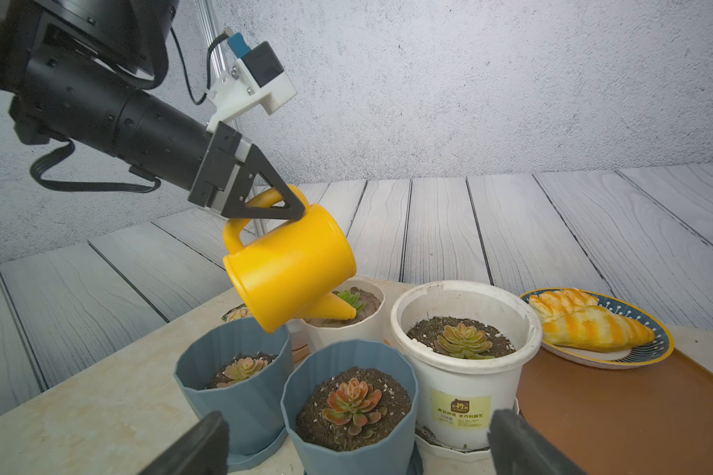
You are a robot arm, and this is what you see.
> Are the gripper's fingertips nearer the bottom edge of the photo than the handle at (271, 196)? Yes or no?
Yes.
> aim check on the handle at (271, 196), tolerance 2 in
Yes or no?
no
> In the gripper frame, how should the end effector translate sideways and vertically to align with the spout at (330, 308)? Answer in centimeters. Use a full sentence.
In the tool frame, pointing the fingers straight at the spout at (330, 308) calls for a shift of 4.0 cm to the left and 11.1 cm down.
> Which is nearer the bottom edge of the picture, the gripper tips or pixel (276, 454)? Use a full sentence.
Pixel (276, 454) is nearer the bottom of the picture than the gripper tips.
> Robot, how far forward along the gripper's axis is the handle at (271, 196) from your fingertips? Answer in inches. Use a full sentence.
The along-axis distance from the fingertips to the handle at (271, 196) works out to 8.2 in.
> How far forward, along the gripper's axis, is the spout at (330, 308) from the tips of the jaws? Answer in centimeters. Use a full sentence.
The spout at (330, 308) lies ahead of the gripper tips, along the gripper axis, by 21.0 cm.
